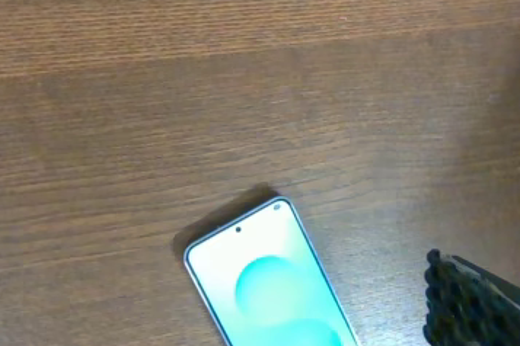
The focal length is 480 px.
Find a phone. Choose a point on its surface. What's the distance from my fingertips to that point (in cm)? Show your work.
Where the fingertips would meet: at (206, 282), depth ~ 9.5 cm
Phone: at (254, 262), depth ~ 27.1 cm
Ahead = object depth - fingertip depth = 27.1 - 9.5 = 17.6 cm
Right of the fingertips ~ 2.6 cm
Down from the fingertips ~ 5.1 cm
Distance = sqrt(ahead**2 + right**2 + down**2) = sqrt(17.6**2 + 2.6**2 + 5.1**2) = 18.5 cm
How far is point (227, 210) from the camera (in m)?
0.277
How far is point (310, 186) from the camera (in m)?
0.287
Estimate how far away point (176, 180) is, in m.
0.270
